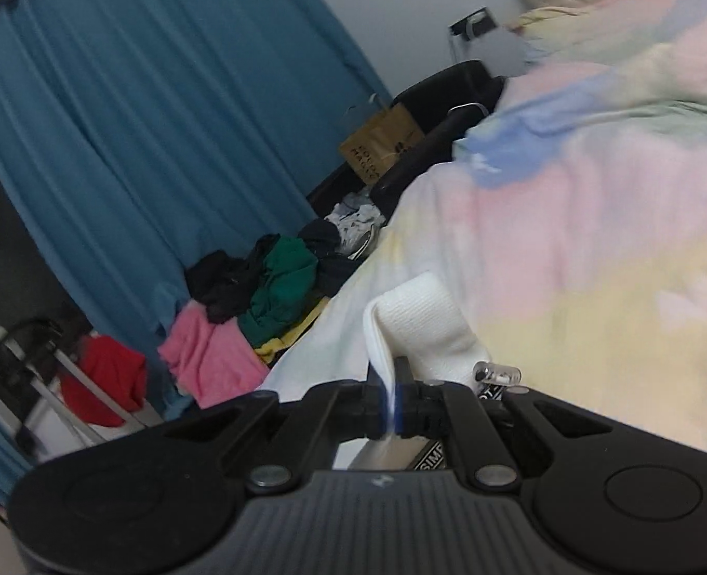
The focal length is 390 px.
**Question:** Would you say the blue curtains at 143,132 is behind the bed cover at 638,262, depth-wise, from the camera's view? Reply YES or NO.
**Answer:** YES

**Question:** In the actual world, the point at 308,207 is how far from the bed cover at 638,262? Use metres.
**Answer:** Best guess: 1.31 m.

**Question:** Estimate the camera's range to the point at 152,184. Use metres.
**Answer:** 1.30 m, roughly.

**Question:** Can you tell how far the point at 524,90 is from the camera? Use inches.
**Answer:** It's roughly 26 in from the lens.

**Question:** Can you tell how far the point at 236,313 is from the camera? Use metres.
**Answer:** Estimated at 1.18 m.

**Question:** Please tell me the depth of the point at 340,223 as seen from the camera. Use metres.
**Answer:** Estimated at 1.24 m.

